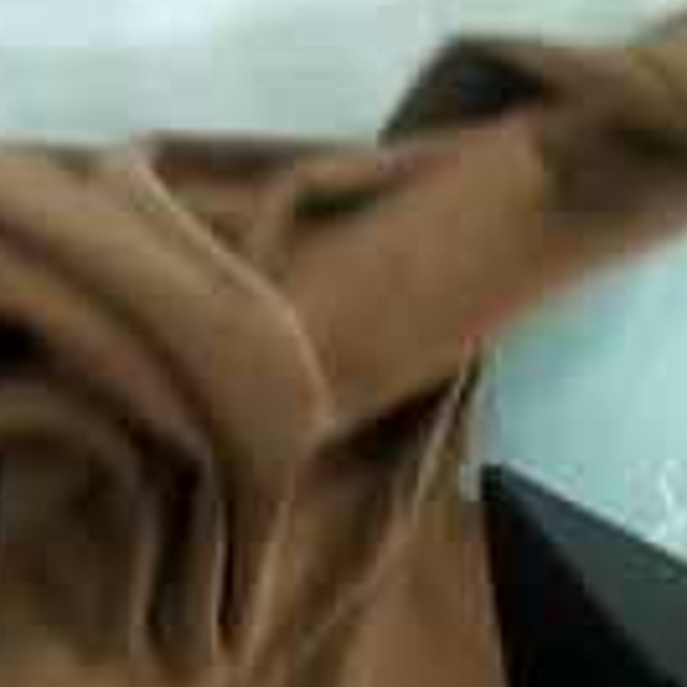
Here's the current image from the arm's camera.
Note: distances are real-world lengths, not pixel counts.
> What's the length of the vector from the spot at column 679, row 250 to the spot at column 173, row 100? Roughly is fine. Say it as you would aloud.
ten inches
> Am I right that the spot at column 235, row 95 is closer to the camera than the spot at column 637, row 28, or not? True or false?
true
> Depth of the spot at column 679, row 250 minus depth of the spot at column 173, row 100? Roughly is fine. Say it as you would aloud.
seven inches
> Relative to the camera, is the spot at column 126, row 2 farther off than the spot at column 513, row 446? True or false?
false
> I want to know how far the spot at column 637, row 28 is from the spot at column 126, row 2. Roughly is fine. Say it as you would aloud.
nine inches
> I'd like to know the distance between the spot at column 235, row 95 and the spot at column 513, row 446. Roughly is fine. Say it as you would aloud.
six inches
